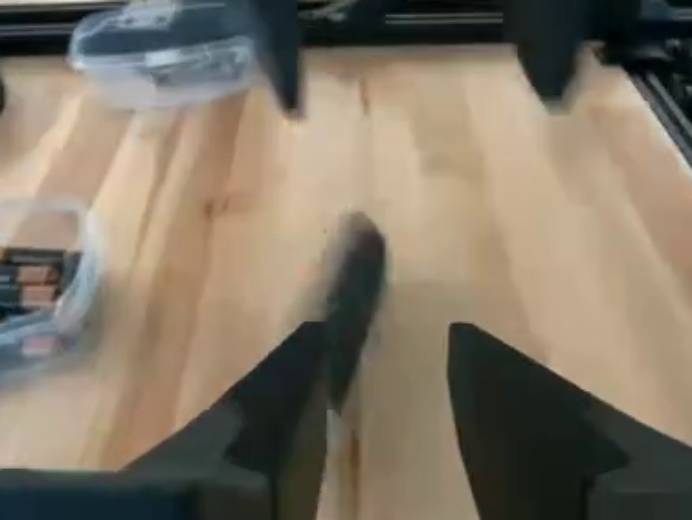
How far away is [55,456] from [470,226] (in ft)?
0.845

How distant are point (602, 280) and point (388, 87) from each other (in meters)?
0.243

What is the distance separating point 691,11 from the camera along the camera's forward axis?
527 millimetres

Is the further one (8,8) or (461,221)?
(8,8)

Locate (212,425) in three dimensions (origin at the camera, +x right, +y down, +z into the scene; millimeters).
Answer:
(-15, 19, 67)

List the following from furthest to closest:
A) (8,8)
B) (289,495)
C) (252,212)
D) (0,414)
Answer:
(8,8) > (252,212) > (0,414) > (289,495)

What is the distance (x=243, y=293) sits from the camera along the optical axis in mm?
335

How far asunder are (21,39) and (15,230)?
0.871ft

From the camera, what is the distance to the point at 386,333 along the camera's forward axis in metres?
0.315

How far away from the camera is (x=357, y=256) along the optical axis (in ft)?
1.131

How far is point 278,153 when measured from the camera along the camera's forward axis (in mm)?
429

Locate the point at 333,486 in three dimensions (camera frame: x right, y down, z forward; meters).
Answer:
(-0.006, 0.097, 0.258)

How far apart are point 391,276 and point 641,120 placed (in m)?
0.251

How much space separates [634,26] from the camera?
515 mm

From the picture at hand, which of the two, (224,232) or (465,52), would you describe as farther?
(465,52)

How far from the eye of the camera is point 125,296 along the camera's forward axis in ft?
1.099

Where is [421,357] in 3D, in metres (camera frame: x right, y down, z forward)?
(0.038, 0.049, 0.304)

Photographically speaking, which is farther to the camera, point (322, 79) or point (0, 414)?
point (322, 79)

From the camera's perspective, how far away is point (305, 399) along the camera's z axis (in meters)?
0.075

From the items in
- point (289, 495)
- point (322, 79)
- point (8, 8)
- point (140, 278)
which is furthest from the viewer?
point (8, 8)

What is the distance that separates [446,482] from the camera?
0.259 m

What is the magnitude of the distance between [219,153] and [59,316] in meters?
0.183

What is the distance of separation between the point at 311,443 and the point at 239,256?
0.284m
